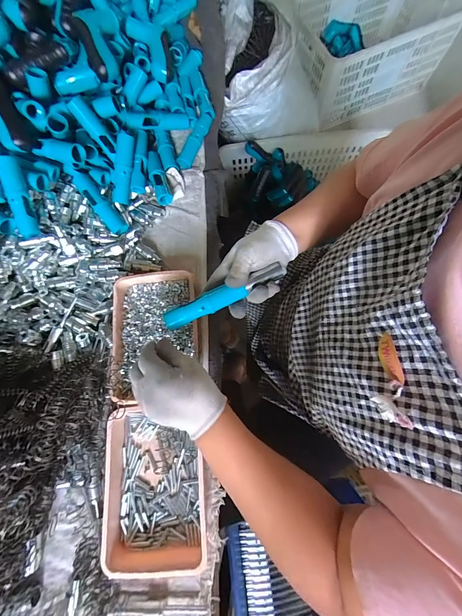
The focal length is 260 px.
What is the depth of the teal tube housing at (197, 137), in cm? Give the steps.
Edge pixels: (209, 111), (181, 169)
Real size ≈ 13.5 cm
Size in the image = √((209 − 181)² + (169 − 111)²) = 64 px
Distance from the camera = focal length × real size / size in the image = 260 × 13.5 / 64 = 54.8 cm
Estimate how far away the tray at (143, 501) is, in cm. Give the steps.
Edge pixels: (134, 407), (134, 579)
Real size ≈ 24.8 cm
Size in the image = 579 − 407 = 172 px
Distance from the camera = focal length × real size / size in the image = 260 × 24.8 / 172 = 37.5 cm
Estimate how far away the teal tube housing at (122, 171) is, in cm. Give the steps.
Edge pixels: (126, 131), (119, 204)
Real size ≈ 13.5 cm
Size in the image = √((126 − 119)² + (204 − 131)²) = 73 px
Distance from the camera = focal length × real size / size in the image = 260 × 13.5 / 73 = 48.1 cm
